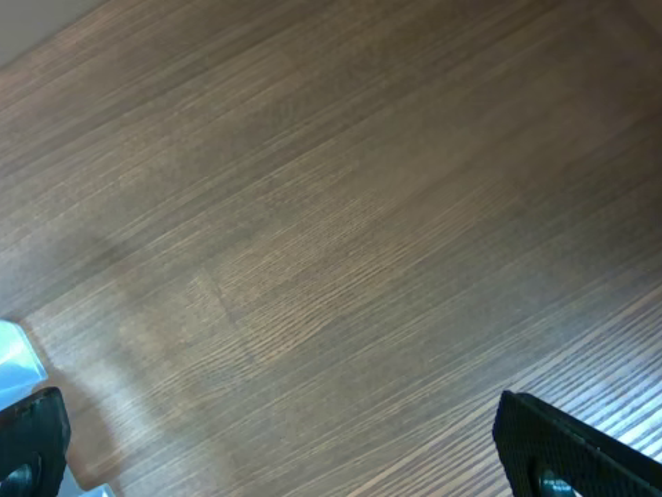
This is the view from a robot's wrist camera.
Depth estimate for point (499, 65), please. Roughly 42.2 cm
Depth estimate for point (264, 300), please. Roughly 38.3 cm
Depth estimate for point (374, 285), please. Roughly 38.6 cm
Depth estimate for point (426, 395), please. Roughly 37.0 cm
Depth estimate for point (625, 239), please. Roughly 39.4 cm
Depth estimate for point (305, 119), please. Roughly 41.2 cm
